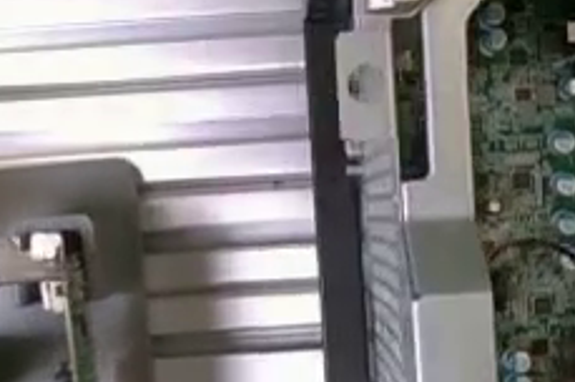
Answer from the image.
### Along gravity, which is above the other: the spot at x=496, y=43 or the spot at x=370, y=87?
spot at x=370, y=87

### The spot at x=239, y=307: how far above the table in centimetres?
0.0

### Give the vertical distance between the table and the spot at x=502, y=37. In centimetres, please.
1.8

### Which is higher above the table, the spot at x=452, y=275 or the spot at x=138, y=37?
spot at x=452, y=275

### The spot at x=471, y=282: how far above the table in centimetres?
16.0

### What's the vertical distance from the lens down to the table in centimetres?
36.9

